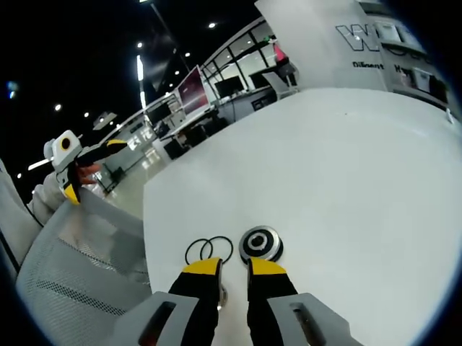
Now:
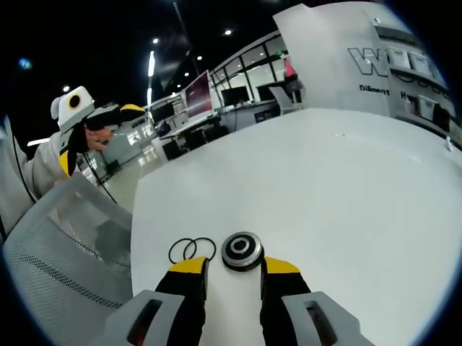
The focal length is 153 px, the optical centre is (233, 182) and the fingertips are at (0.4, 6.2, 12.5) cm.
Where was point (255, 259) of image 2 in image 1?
[274, 254]
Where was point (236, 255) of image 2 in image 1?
[254, 252]
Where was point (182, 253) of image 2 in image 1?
[198, 254]
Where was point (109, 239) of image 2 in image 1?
[122, 249]
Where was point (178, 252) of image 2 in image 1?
[195, 253]
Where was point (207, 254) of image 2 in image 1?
[224, 254]
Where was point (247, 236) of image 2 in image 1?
[264, 231]
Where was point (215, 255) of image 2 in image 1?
[233, 253]
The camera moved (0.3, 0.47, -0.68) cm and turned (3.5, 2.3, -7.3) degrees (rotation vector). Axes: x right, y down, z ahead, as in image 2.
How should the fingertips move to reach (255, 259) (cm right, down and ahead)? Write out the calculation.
Match in image 1: (274, 254)
Lens distortion: small
Corrected for the turn = (274, 254) rotated by (-3.5, -2.3, 7.3) degrees = (258, 269)
Parallax in y = 269 - 259 = 10 px
Pixels from centre = 269 - 182 = 87 px
Depth = (focal length * move down - pixels from centre * move ahead) / parallax = (153 * 0.47 - 87 * (-0.68)) / 10 = (71.91 - (-59.16)) / 10 = 131.07 / 10 = 13.1 cm
Right of the camera: about 2.1 cm
Down from the camera: about 7.3 cm
From the fingertips = (right, down, depth) - fingertips = (2.1, 7.3, 13.1) - (0.4, 6.2, 12.5) = (1.7, 1.1, 0.6) cm
Is that point where the fingertips would close? maybe
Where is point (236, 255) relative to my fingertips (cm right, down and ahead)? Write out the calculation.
Match in image 1: (254, 252)
Lens distortion: small
Corrected for the turn = (254, 252) rotated by (-3.5, -2.3, 7.3) degrees = (238, 265)
Parallax in y = 265 - 255 = 10 px
Pixels from centre = 265 - 182 = 83 px
Depth = (focal length * move down - pixels from centre * move ahead) / parallax = (153 * 0.47 - 83 * (-0.68)) / 10 = (71.91 - (-56.44)) / 10 = 128.35 / 10 = 12.8 cm
Right of the camera: about 0.3 cm
Down from the camera: about 6.7 cm
From the fingertips = (right, down, depth) - fingertips = (0.3, 6.7, 12.8) - (0.4, 6.2, 12.5) = (-0.1, 0.5, 0.3) cm
Is that point where the fingertips would close? yes
